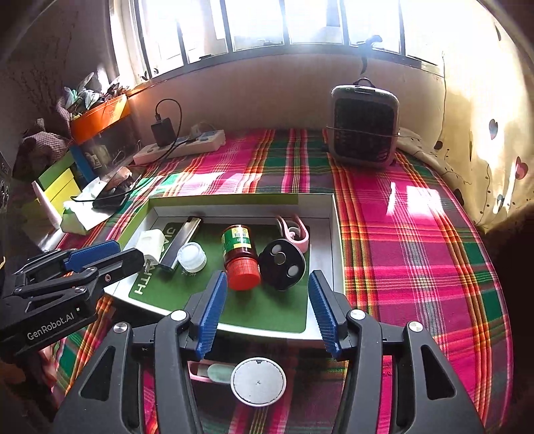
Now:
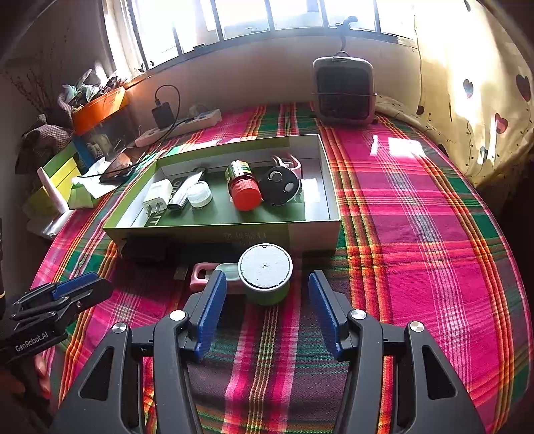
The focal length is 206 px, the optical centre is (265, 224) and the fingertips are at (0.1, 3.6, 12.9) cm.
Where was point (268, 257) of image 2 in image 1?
[261, 374]
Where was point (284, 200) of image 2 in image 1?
[286, 286]
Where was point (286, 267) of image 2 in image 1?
[279, 386]
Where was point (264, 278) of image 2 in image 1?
[256, 395]
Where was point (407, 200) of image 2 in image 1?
[419, 283]
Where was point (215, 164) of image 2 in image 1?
[212, 213]
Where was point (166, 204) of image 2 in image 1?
[156, 261]
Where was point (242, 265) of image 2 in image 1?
[234, 380]
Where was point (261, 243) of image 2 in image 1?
[256, 355]
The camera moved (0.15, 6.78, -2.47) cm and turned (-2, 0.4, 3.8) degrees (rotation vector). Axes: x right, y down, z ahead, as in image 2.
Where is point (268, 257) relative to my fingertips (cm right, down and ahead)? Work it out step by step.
Same point in image 1: (261, 374)
Lens distortion: too large to triangulate
Depth ≈ 13.0 cm
Right of the camera = (x - centre x) · depth / focal length = (268 - 265) · 13.0 / 206 = 0.2 cm
Down from the camera = (y - centre y) · depth / focal length = (257 - 224) · 13.0 / 206 = 2.1 cm
From the fingertips = (right, down, depth) - fingertips = (0.2, 2.1, 13.0) - (0.1, 3.6, 12.9) = (0.1, -1.5, 0.1) cm
Between the fingers? maybe
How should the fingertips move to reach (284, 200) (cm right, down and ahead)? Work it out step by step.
Same point in image 1: (286, 286)
Lens distortion: small
With the camera's turn undone = (286, 286) rotated by (2, -0.4, -3.8) degrees = (288, 277)
Parallax in y = 277 - 200 = 77 px
Pixels from centre = 277 - 224 = 53 px
Depth = (focal length · move down - pixels from centre · move ahead) / parallax = (206 · 6.78 - 53 · (-2.47)) / 77 = (1396.68 - (-130.91)) / 77 = 1527.59 / 77 = 19.8 cm
Right of the camera = (x - centre x) · depth / focal length = (284 - 265) · 19.8 / 206 = 1.8 cm
Down from the camera = (y - centre y) · depth / focal length = (200 - 224) · 19.8 / 206 = -2.3 cm
From the fingertips = (right, down, depth) - fingertips = (1.8, -2.3, 19.8) - (0.1, 3.6, 12.9) = (1.7, -5.9, 6.9) cm
Between the fingers? no
